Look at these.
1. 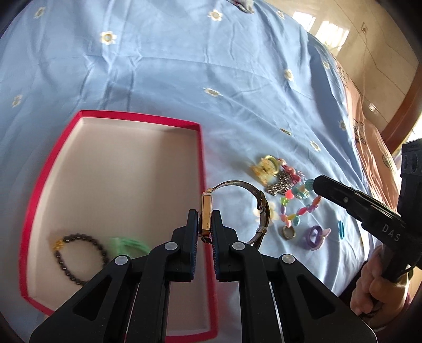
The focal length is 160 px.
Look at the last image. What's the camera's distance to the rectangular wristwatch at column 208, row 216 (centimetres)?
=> 11.3
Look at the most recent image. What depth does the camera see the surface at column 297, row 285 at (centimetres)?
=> 4.8
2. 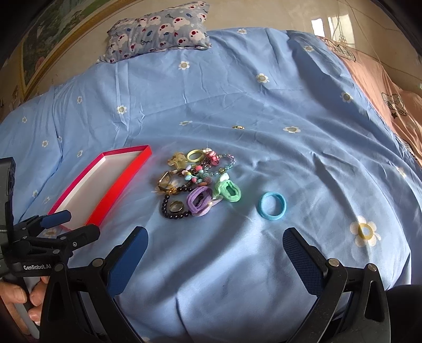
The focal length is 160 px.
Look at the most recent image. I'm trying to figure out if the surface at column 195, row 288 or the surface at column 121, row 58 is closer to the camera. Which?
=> surface at column 195, row 288
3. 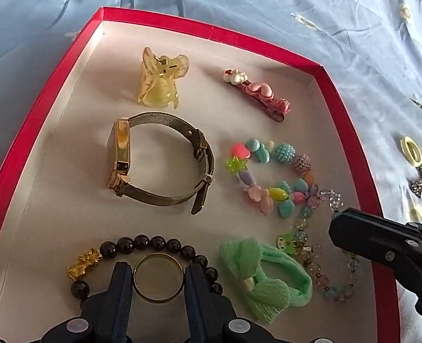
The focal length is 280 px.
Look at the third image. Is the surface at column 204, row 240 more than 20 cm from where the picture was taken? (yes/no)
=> no
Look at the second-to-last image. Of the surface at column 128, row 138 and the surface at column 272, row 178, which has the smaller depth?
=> surface at column 272, row 178
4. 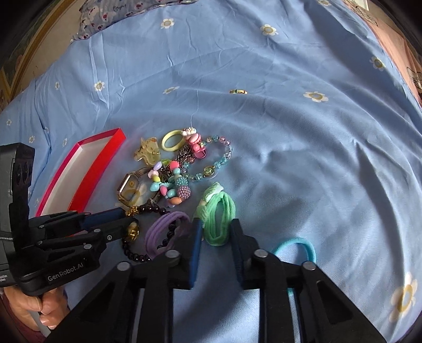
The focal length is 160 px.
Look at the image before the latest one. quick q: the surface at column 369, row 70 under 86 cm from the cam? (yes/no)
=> yes
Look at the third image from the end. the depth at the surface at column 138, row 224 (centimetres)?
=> 20.9
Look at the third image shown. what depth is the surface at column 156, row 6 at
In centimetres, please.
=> 28.9
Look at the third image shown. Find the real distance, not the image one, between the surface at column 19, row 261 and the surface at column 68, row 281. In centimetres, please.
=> 2.6
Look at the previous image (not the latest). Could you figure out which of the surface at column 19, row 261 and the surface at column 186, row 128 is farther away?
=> surface at column 186, row 128
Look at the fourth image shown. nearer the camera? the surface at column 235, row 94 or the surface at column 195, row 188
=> surface at column 195, row 188
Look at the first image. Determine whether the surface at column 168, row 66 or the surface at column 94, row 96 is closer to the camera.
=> surface at column 94, row 96
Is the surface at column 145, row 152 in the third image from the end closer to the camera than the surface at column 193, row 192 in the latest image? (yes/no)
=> no
